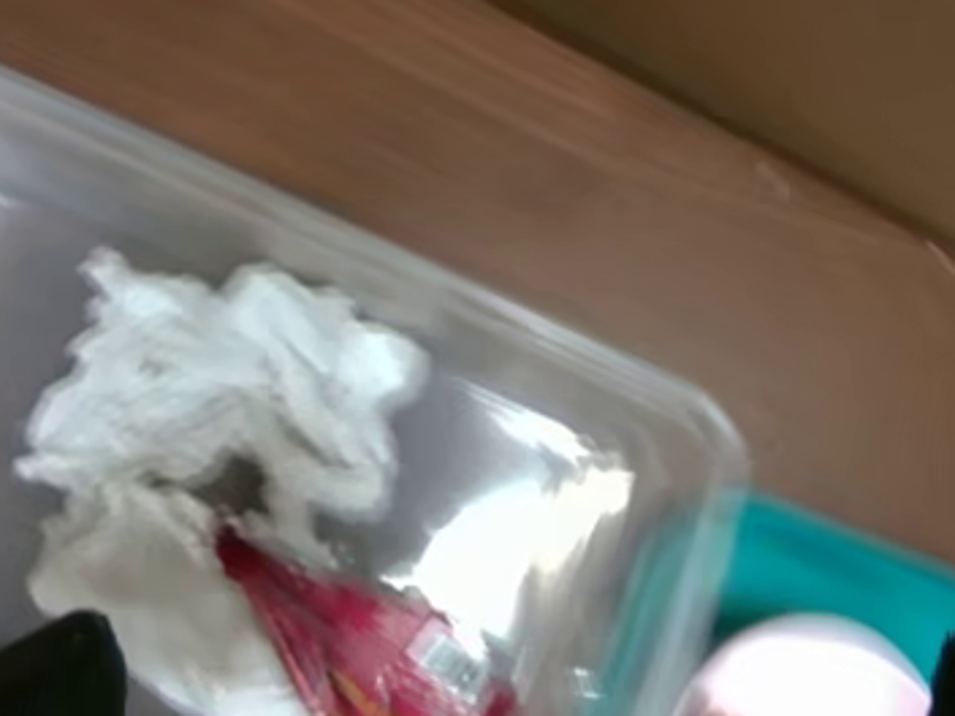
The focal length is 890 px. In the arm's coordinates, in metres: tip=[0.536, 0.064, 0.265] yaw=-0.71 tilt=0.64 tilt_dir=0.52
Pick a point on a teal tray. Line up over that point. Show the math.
Teal tray: pixel (809, 565)
Going straight down, the gripper lands at: (364, 526)
Gap right in the picture ≈ 0.195 m
Gap up in the picture ≈ -0.018 m
Picture right, in the arm's axes = (cos(yaw), sin(yaw)) = (cos(-0.71), sin(-0.71)) = (0.758, -0.652)
Picture up, in the arm's axes = (-sin(yaw), cos(yaw)) = (0.652, 0.758)
Move = gap right × picture right + gap up × picture up = 0.195 × (0.758, -0.652) + (-0.018) × (0.652, 0.758) = (0.136, -0.141) m
Goal = tip + move = (0.536, 0.064) + (0.136, -0.141) = (0.672, -0.077) m
Distance to move = √(0.136² + (-0.141)²) = 0.196 m
Lined up to begin with (within 0.02 m)? 0.196 ≥ 0.02, so no
